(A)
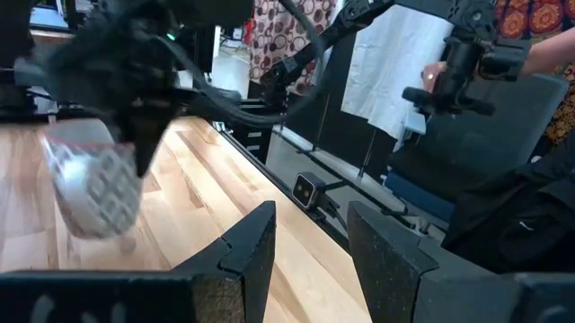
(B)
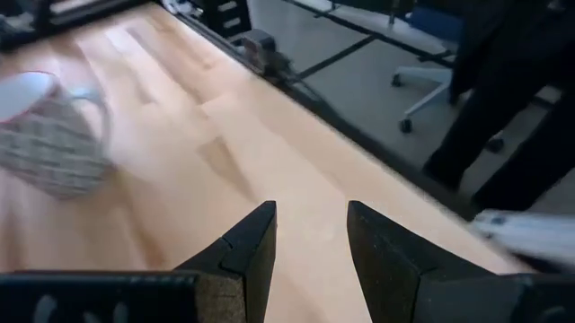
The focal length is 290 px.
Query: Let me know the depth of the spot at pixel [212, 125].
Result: 1.2 ft
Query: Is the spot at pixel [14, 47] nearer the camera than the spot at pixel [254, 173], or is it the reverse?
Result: the spot at pixel [254, 173]
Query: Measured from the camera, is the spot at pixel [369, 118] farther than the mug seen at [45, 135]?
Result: yes
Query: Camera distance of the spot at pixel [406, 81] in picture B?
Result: 5.3 ft
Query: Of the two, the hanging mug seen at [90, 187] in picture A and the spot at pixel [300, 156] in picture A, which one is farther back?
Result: the spot at pixel [300, 156] in picture A
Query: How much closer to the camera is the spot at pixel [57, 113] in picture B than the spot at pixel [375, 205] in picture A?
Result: 5.9 ft
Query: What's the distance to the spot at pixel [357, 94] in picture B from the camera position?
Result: 5.3 ft
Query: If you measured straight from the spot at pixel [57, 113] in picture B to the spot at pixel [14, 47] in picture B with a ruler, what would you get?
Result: 1.6 ft
